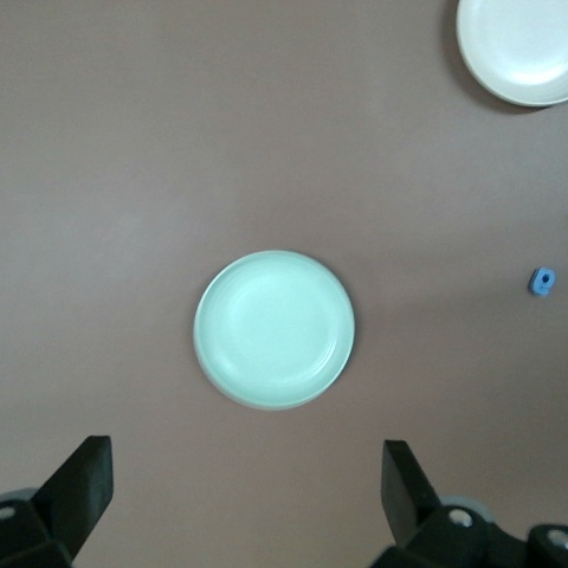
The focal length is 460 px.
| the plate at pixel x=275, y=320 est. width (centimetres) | 20.3 |
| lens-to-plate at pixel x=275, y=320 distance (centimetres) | 60.1 |
